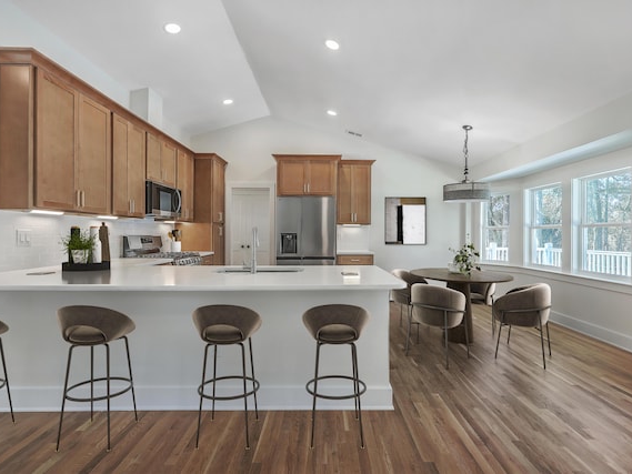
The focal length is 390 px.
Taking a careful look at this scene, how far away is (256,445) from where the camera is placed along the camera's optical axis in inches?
88.9

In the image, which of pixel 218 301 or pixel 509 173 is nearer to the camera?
pixel 218 301

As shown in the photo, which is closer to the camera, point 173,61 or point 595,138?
point 595,138

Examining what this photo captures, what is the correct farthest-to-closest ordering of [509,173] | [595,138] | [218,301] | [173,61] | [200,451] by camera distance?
[509,173] > [173,61] > [595,138] > [218,301] > [200,451]

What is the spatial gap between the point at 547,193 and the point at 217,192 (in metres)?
4.96

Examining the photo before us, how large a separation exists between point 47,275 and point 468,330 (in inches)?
152

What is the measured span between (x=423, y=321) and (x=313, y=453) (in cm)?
192

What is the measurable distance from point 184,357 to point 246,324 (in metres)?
0.77

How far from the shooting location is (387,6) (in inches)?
114

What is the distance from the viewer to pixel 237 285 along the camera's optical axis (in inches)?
93.7

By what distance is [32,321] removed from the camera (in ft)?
9.00

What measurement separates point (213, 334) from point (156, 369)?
0.80 meters

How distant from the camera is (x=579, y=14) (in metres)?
2.47

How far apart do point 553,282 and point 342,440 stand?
4262mm

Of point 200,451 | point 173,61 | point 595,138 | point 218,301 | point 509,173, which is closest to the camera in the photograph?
point 200,451

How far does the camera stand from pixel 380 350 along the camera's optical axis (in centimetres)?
277

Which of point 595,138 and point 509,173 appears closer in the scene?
point 595,138

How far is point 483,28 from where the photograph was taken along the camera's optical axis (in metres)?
2.85

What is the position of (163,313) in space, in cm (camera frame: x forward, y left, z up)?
(277, 108, -54)

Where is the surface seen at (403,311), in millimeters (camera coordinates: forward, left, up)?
(5924, -1354, -1146)

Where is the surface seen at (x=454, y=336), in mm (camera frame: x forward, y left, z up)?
(4260, -1544, -1110)

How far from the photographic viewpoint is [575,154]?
426 cm

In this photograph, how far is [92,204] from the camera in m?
3.49
